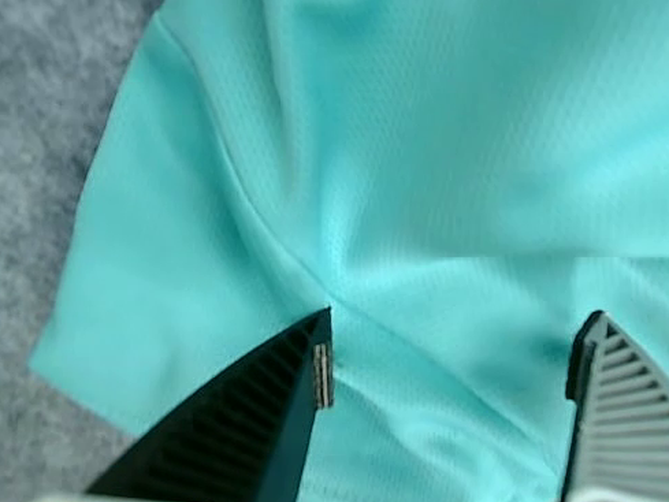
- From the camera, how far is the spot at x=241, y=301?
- 5.0 in, roughly.
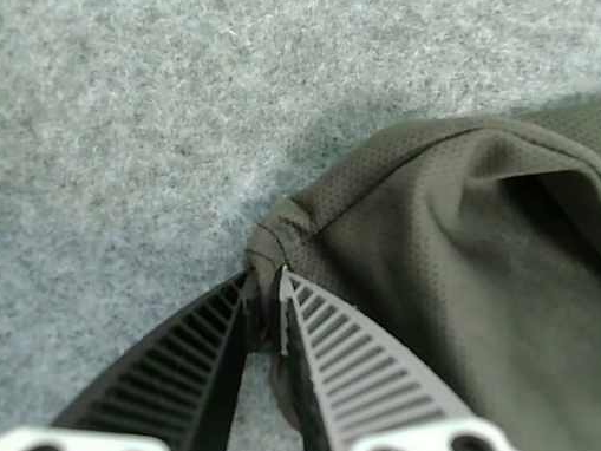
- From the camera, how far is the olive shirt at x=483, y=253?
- 5.8 in, roughly.
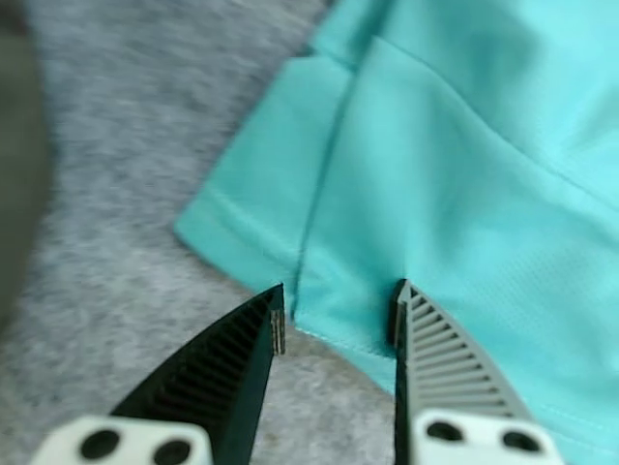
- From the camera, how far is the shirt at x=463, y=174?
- 4.7 in, roughly.
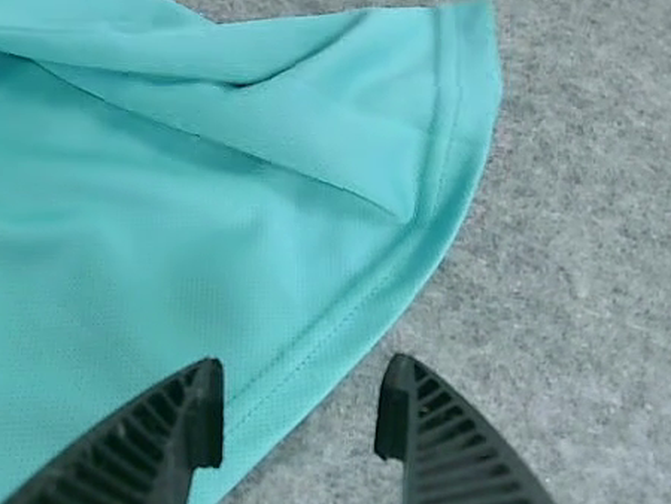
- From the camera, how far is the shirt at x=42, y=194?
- 8.2 in, roughly.
